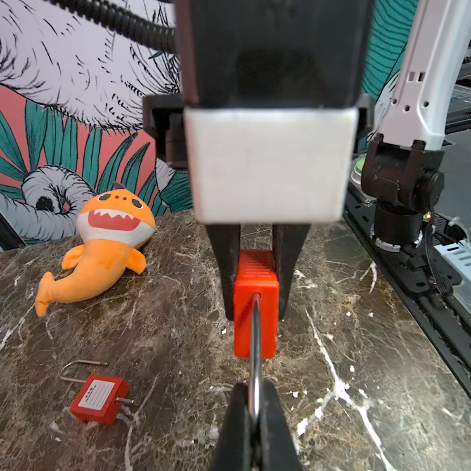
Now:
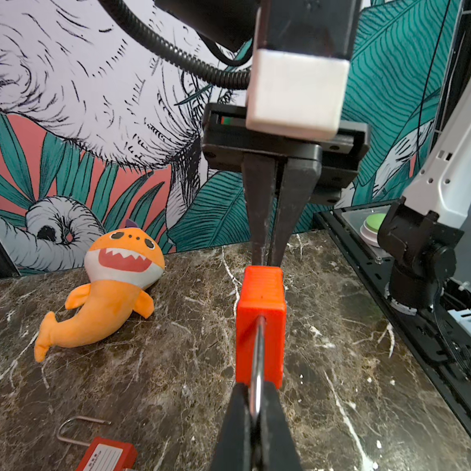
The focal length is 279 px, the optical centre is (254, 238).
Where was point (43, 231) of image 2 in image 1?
[40, 202]
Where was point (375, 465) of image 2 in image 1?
[346, 386]
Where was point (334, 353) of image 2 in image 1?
[316, 292]
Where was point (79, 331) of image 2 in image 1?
[74, 287]
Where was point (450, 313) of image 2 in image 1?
[436, 247]
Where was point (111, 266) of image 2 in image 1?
[100, 226]
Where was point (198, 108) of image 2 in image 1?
[174, 60]
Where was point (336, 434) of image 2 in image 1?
[312, 362]
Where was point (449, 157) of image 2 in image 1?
[421, 77]
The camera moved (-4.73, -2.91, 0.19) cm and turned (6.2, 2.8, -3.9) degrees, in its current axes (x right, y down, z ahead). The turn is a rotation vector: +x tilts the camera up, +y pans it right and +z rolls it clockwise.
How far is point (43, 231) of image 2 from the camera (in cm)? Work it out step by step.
Match in image 1: (40, 202)
Lens distortion: small
With the camera's turn undone = (40, 202) rotated by (-6.2, -2.8, 3.9) degrees = (22, 216)
Shift in x = 22 - 43 = -21 px
Pixels from centre = 22 - 254 = -232 px
Depth = (focal length * move right - pixels from centre * move ahead) / shift = (279 * (-4.73) - (-232) * 0.19) / (-21) = (-1319.67 - (-44.08)) / (-21) = -1275.59 / (-21) = 60.7 cm
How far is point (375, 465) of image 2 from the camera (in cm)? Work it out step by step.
Match in image 1: (346, 386)
Lens distortion: small, but non-square pixels can throw off triangulation
Estimated depth ~ 27.2 cm
